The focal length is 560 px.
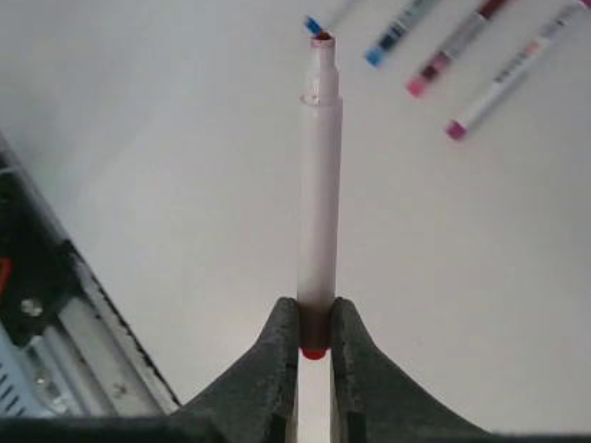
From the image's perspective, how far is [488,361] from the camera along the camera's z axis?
28.8 cm

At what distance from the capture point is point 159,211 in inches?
15.83

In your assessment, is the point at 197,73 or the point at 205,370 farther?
the point at 197,73

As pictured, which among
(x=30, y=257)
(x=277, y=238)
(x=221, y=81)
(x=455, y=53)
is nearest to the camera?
(x=455, y=53)

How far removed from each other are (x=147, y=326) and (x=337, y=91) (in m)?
0.307

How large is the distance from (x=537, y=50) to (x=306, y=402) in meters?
0.239

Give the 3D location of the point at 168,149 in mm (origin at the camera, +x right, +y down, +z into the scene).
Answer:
(-91, -51, 411)

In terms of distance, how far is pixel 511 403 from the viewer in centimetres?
27.8

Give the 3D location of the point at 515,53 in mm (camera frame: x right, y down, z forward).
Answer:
(126, -96, 318)

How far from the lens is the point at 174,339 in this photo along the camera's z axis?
1.223 feet

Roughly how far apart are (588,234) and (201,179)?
0.806 feet

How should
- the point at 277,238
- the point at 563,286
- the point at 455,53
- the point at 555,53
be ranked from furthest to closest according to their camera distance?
1. the point at 277,238
2. the point at 455,53
3. the point at 555,53
4. the point at 563,286

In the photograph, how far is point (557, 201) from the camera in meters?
0.291

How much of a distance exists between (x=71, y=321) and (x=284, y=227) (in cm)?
18.2

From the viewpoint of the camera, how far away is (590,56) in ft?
0.983

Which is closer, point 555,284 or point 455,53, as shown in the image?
point 555,284

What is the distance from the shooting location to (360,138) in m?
0.348

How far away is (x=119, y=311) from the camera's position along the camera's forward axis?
397 millimetres

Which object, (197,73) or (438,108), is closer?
(438,108)

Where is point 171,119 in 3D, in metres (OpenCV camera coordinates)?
(-0.090, -0.074, 0.416)

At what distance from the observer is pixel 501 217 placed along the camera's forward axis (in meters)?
0.301

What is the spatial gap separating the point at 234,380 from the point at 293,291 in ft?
0.830
